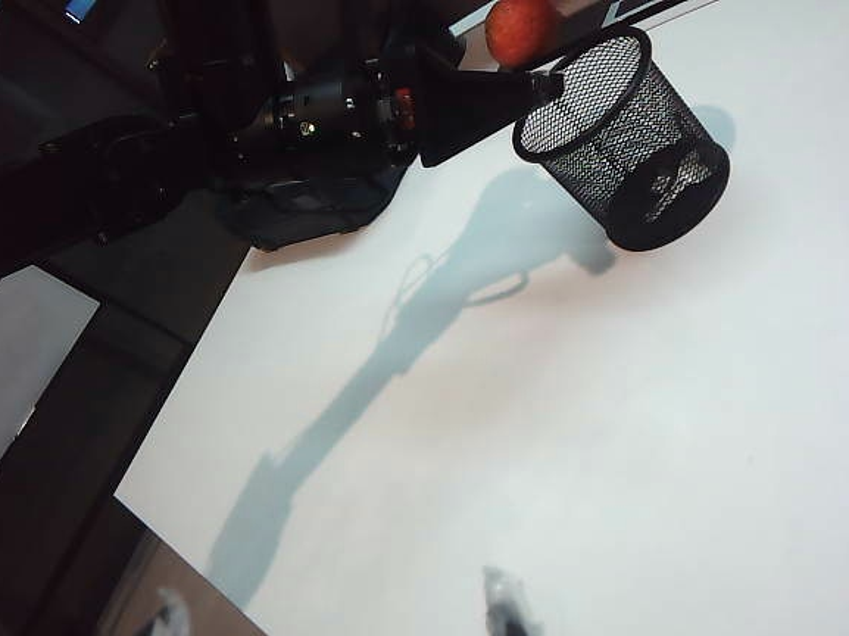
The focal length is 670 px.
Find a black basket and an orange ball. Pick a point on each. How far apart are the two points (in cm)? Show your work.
Black basket: at (618, 139), depth ≈ 36.6 cm
Orange ball: at (520, 25), depth ≈ 65.2 cm
Offset in the image plane ≈ 20.0 cm
Depth offset = 65.2 − 36.6 = 28.6 cm
Distance = √(offset in the image plane² + depth offset²) = √(20.0² + 28.6²) = 34.9 cm
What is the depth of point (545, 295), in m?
0.473
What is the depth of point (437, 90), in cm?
35.3
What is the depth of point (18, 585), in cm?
266.6
